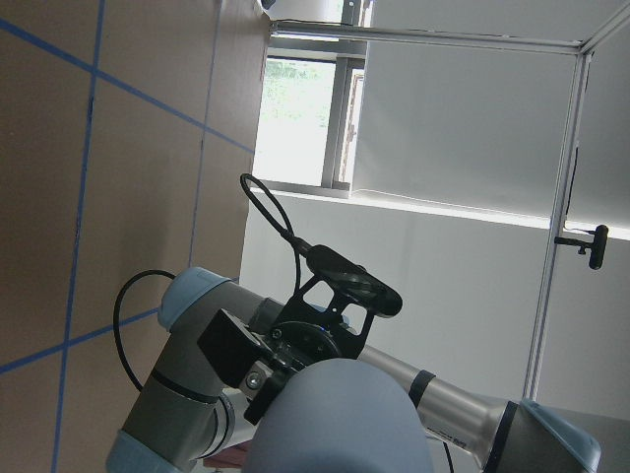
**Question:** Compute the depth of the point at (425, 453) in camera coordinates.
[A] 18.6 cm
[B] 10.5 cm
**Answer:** A

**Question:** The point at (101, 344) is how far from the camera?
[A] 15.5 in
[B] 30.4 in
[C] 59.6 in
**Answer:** B

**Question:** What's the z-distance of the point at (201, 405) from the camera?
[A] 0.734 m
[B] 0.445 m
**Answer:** B

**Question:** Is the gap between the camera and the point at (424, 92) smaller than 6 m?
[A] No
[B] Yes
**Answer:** B

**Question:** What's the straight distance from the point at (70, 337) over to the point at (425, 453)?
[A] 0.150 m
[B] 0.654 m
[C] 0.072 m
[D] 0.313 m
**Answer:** B

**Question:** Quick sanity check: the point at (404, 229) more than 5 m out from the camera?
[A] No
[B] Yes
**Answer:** A

